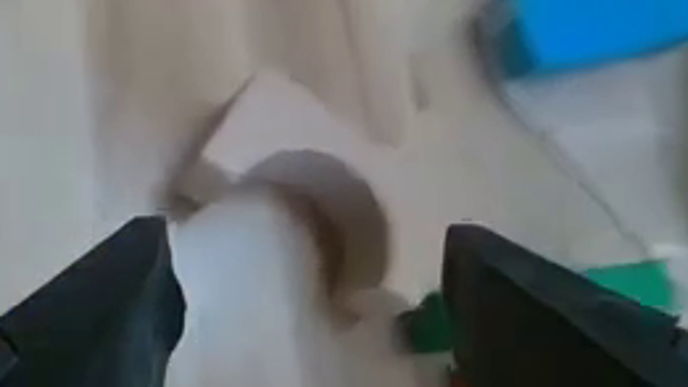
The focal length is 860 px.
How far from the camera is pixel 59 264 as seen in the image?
19.7 cm

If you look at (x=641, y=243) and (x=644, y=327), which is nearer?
(x=644, y=327)

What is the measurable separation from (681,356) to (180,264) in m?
0.15

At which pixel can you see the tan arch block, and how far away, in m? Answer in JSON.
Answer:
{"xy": [307, 138], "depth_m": 0.198}

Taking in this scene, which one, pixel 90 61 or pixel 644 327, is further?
pixel 90 61

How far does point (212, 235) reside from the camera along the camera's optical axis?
0.701 ft

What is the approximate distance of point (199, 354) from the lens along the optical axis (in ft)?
0.68

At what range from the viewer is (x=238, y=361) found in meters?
0.21

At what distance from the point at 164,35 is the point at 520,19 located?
100mm

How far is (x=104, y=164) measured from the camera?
206 mm

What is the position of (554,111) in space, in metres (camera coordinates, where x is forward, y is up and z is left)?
(0.266, 0.025, -0.062)

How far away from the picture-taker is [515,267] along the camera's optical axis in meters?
0.09

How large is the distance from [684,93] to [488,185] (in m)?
0.08

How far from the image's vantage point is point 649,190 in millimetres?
273

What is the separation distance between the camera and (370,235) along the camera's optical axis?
210mm

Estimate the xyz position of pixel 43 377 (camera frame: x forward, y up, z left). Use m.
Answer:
(0.065, -0.014, 0.023)

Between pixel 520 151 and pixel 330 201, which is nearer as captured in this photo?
pixel 330 201

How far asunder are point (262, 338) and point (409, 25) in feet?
0.33
